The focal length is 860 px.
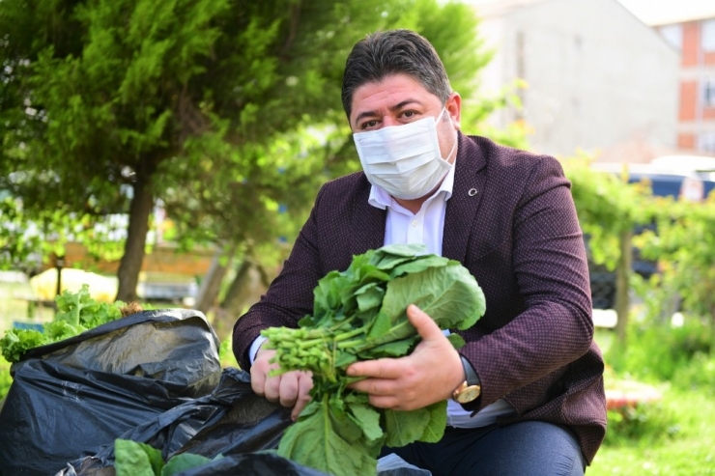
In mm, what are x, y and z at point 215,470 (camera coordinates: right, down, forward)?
(-285, 468, 1735)

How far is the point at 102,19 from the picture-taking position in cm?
367

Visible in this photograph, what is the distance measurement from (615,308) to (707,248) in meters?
1.03

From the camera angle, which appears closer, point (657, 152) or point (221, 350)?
point (221, 350)

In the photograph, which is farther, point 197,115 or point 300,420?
point 197,115

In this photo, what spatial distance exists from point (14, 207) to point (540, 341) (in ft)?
10.5

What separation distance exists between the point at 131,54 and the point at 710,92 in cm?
4621

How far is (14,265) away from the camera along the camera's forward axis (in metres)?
4.71

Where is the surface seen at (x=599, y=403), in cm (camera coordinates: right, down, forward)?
(69, 47, 247)

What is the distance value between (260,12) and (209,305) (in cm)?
265

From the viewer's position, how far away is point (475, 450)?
2.44 m

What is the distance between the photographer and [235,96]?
438 cm

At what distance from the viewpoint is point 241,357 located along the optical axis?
2.50 meters

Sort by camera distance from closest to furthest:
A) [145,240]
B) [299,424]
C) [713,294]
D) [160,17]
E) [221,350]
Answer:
[299,424]
[221,350]
[160,17]
[145,240]
[713,294]

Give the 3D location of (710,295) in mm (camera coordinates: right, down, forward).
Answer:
(3214, 528, 7855)

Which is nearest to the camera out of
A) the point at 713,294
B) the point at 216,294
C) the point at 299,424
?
the point at 299,424

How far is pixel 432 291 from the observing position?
191 centimetres

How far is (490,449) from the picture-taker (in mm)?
2383

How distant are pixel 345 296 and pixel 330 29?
2928 mm

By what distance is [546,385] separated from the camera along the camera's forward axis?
2389 millimetres

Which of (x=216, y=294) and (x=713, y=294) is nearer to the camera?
(x=216, y=294)

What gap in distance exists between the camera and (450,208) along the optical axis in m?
2.49

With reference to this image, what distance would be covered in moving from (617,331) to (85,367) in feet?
20.9
